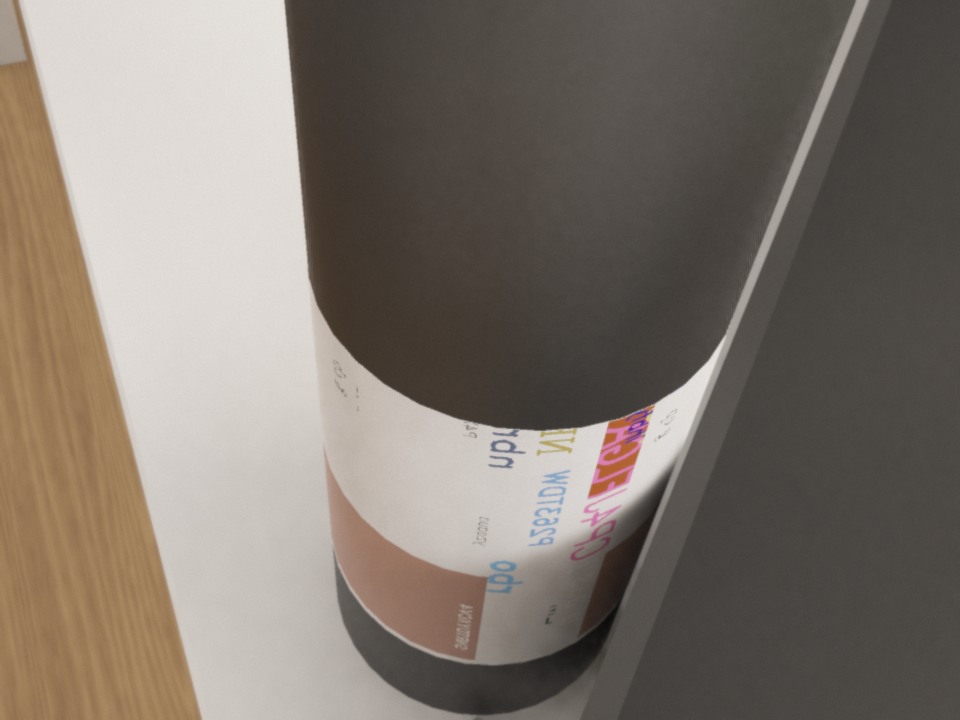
Is the point at (341, 8) further away from the camera than the point at (282, 62)? Reply YES or NO.
Answer: NO.
how far away is the point at (87, 308) from the camera in this shot
Answer: 1548 millimeters.
How far is the point at (751, 609) from me, looking through this camera?
Answer: 358 millimeters.
what is distance of the point at (93, 524) to the camera
Answer: 1365 millimeters.
Which one is farther, camera-wise: the point at (695, 397) or the point at (585, 132)?
Answer: The point at (695, 397).
If I drew a straight line from the point at (87, 308) to the point at (282, 62), how long would it be?
Answer: 1142 millimeters.
